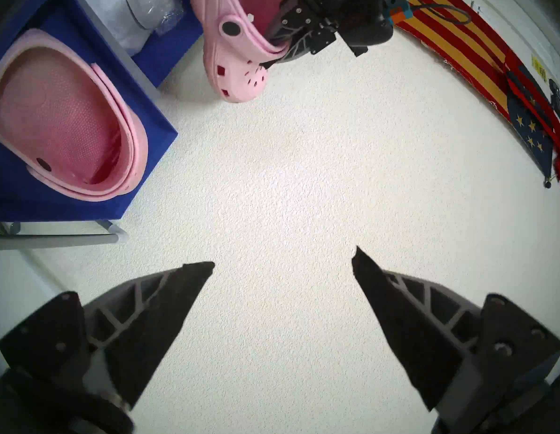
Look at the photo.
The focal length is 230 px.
Does the surface at <198, 400> lie farther from the camera than the surface at <435, 247>? Yes or no? no
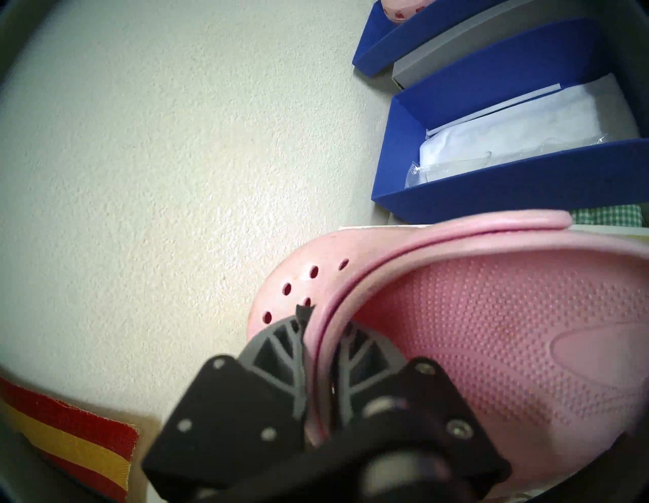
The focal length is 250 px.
Does the surface at <185, 322> lie farther from the camera than the surface at <358, 15>? Yes or no? no
